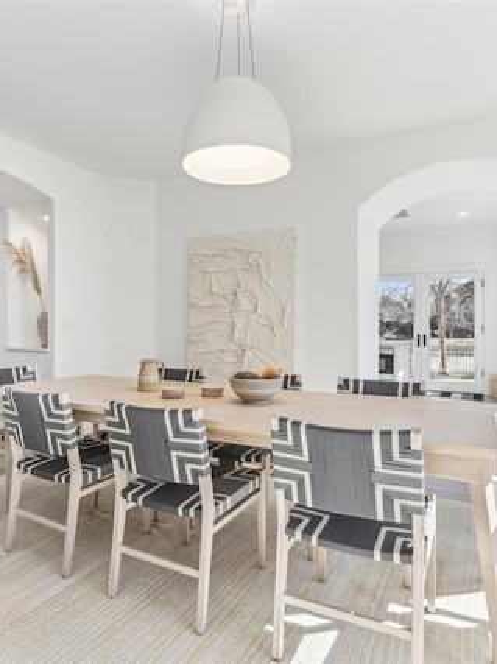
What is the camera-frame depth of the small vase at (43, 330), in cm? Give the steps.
Edge pixels: (43, 311), (42, 348)
Actual size parallel to the image plane: about 41.0 cm
Apparent size = sqrt((43 - 42)^2 + (348 - 311)^2) = 37 px
Focal length: about 460 px
Depth = focal length * actual size / apparent size = 460 * 41.0 / 37 = 509.7 cm
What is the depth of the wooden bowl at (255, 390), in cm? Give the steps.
Edge pixels: (230, 387), (282, 388)
Actual size parallel to the image plane: about 24.1 cm
Apparent size = sqrt((282 - 230)^2 + (388 - 387)^2) = 52 px
Depth = focal length * actual size / apparent size = 460 * 24.1 / 52 = 213.2 cm
